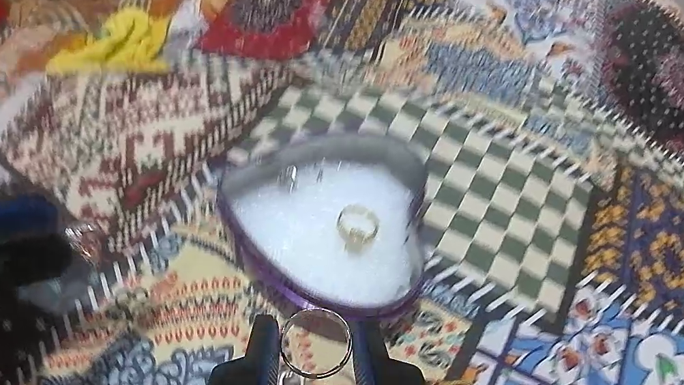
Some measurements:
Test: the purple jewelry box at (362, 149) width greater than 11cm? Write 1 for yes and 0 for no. 0
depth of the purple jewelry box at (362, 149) It's about 219mm away.
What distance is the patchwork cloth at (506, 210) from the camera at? Somewhere near 218mm.
